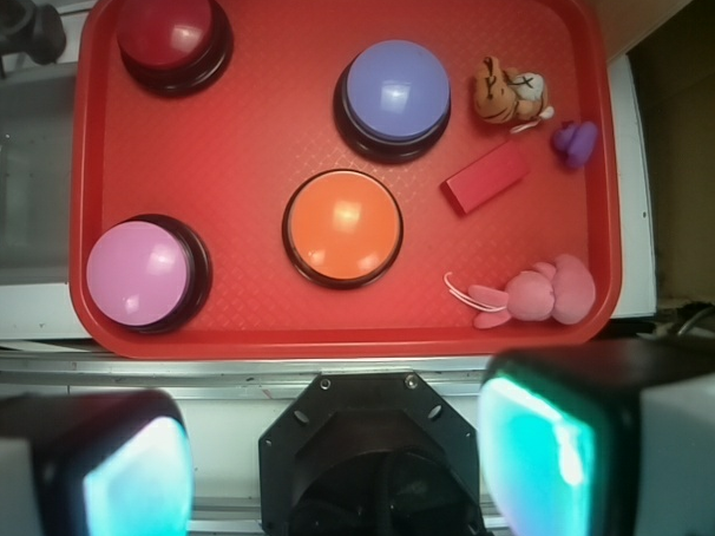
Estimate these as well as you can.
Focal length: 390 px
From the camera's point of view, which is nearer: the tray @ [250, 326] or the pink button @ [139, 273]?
Pretty sure it's the pink button.
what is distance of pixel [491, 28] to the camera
Estimated at 11.9 inches.
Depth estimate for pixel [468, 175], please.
It's about 11.3 inches away.
